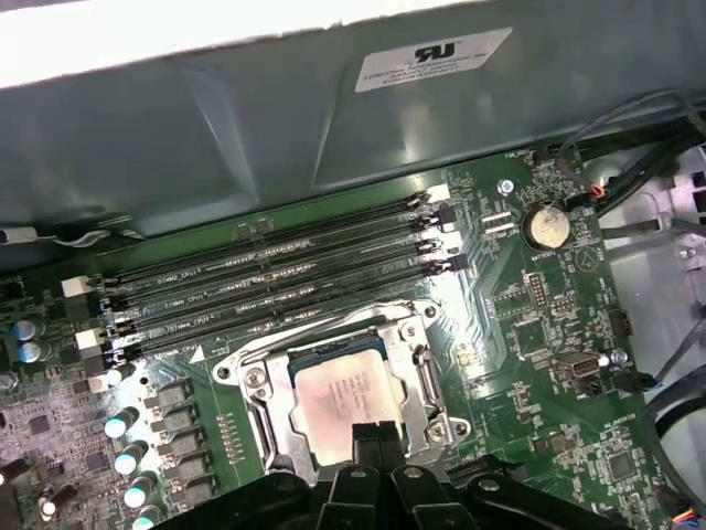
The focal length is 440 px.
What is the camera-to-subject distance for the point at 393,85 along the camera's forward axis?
97mm

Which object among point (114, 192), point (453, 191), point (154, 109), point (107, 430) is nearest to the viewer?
point (154, 109)

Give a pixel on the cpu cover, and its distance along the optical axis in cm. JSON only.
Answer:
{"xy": [263, 417], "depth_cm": 18.3}

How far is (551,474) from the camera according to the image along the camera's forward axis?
0.21 meters

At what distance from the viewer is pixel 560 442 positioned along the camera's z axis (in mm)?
206

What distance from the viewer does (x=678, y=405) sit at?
22.6cm

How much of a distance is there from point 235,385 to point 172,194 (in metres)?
0.09

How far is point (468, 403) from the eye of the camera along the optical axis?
0.20m

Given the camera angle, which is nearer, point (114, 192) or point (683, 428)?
point (114, 192)

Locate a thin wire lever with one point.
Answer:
[333,322]

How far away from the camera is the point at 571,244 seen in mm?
212

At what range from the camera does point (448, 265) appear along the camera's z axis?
191 millimetres

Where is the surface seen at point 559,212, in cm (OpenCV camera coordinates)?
(9.8, -2.7, 20.5)

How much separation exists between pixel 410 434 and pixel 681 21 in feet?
0.54

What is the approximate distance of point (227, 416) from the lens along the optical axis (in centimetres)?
18.5

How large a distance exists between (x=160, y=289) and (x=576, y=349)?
193 mm

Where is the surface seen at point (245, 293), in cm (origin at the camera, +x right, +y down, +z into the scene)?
(-4.5, 1.0, 18.6)

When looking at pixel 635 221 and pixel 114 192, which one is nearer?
pixel 114 192

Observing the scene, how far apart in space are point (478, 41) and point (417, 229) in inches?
4.49

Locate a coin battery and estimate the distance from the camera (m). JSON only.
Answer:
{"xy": [542, 226], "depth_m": 0.203}
